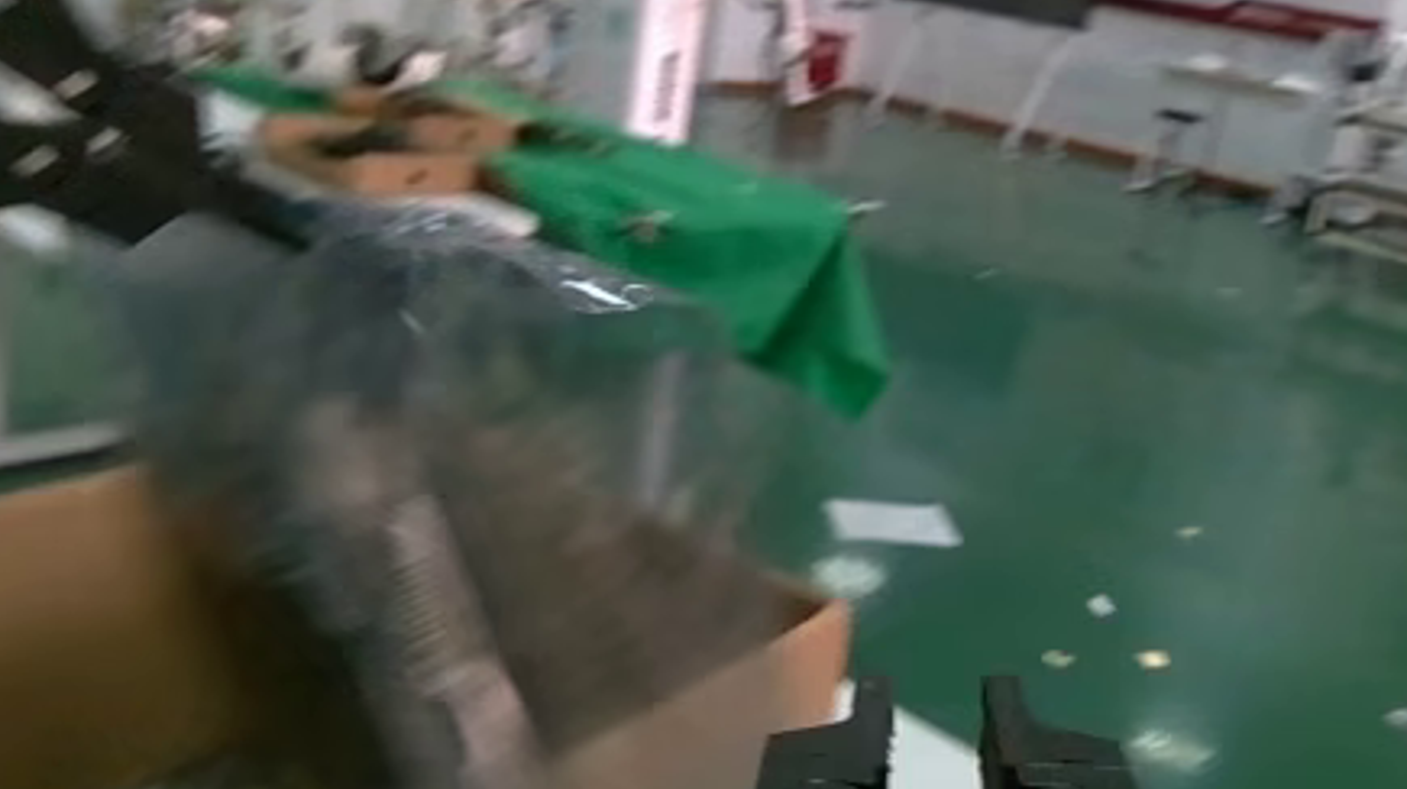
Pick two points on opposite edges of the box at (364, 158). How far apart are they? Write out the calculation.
True size ≈ 29.6 cm
Edge pixels: (259, 127), (467, 189)
Size in pixels = √((467 − 259)² + (189 − 127)²) = 217 px
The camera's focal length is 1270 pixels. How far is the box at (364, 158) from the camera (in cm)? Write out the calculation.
Distance from the camera = focal length × true size ÷ size in pixels = 1270 × 29.6 ÷ 217 = 173.2 cm
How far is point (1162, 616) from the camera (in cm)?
250.4
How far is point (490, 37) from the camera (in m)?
6.916
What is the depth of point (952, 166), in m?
7.954
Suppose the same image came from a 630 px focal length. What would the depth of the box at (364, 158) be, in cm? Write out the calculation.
Distance from the camera = focal length × true size ÷ size in pixels = 630 × 29.6 ÷ 217 = 85.9 cm
